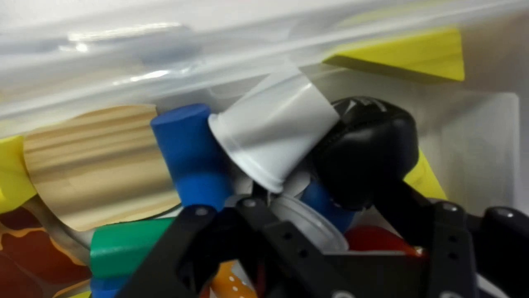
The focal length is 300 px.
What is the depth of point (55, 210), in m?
0.17
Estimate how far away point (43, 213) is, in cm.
17.1
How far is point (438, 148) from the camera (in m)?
0.18
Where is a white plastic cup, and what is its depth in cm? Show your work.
Pixel: (275, 124)
Edges: (234, 163), (317, 88)
Size in the image = √((317 − 234)² + (163 − 88)²) = 112 px
Actual size ≈ 4.9 cm
Distance from the camera = focal length × actual size / size in the image = 300 × 4.9 / 112 = 13.1 cm
